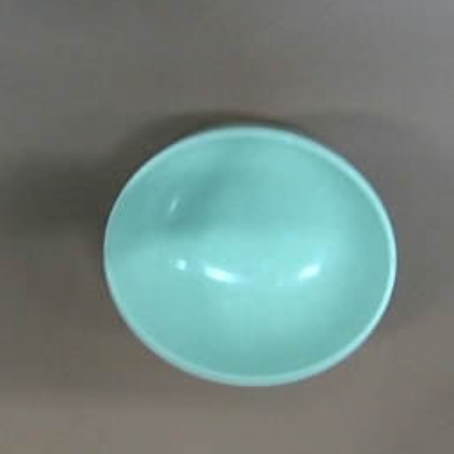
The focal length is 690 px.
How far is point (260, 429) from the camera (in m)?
0.431
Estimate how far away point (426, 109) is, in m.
0.329
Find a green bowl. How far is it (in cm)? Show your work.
Position in the image: (251, 255)
Edges: (104, 256), (396, 256)
Apparent size = 396 - 104 = 292 px
Physical size: about 14.2 cm
Depth = focal length * physical size / apparent size = 690 * 14.2 / 292 = 33.6 cm
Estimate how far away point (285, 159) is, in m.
0.339
